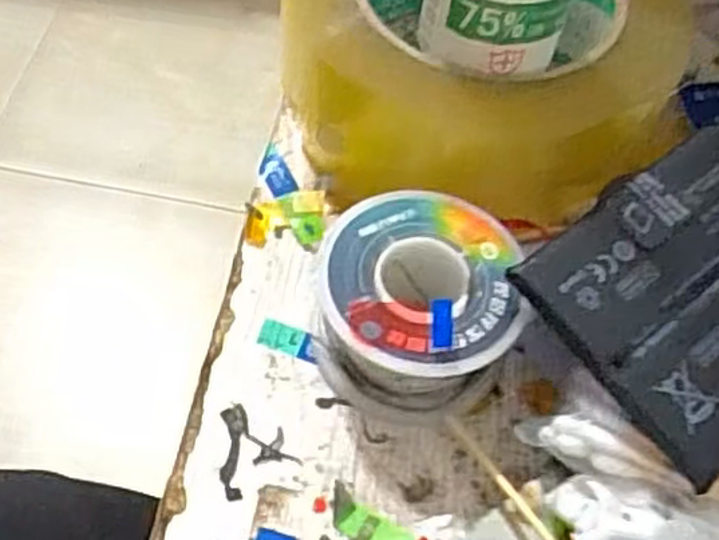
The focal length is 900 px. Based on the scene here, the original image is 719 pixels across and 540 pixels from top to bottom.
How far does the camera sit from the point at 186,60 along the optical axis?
1328 mm

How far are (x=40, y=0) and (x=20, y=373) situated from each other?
0.63m

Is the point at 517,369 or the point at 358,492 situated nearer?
the point at 358,492

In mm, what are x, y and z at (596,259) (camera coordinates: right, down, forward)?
(58, -3, 226)

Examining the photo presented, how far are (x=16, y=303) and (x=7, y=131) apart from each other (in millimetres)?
285

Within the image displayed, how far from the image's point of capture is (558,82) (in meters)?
0.25

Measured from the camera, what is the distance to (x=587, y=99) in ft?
0.82

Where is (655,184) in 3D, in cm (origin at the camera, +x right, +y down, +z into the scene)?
(7.8, -2.3, 24.1)

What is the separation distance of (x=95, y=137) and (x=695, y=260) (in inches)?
44.49

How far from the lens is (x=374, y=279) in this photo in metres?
0.23

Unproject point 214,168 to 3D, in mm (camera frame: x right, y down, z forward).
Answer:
(-197, -139, 1218)

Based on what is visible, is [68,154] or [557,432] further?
[68,154]

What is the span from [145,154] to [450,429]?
1.06 m

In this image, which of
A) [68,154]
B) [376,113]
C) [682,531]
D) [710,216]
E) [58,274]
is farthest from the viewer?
[68,154]

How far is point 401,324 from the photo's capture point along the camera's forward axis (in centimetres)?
22.1

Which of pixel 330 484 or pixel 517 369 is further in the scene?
pixel 517 369

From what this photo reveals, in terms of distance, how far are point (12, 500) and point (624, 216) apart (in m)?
0.36

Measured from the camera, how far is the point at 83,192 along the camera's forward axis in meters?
1.18

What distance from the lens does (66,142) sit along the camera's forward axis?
1.24 m

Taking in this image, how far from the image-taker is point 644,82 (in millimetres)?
254

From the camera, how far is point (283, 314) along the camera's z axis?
0.25 m

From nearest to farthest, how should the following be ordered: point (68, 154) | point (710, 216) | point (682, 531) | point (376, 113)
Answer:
point (682, 531) → point (710, 216) → point (376, 113) → point (68, 154)
